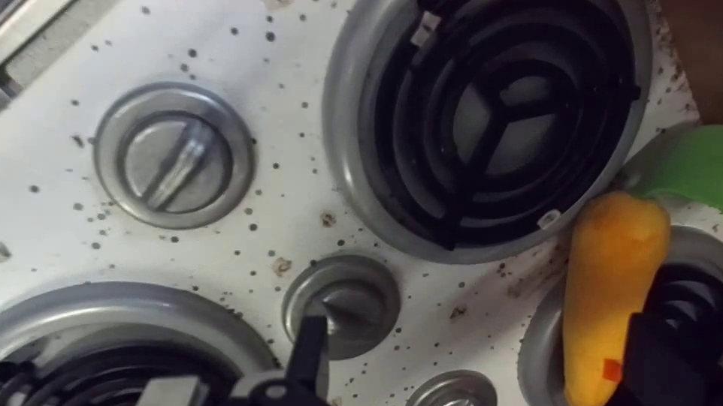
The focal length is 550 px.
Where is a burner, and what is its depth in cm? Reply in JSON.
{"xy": [500, 98], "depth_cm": 20.4}
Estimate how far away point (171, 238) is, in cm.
21.3
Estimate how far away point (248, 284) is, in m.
0.230
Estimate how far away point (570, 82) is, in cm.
20.5
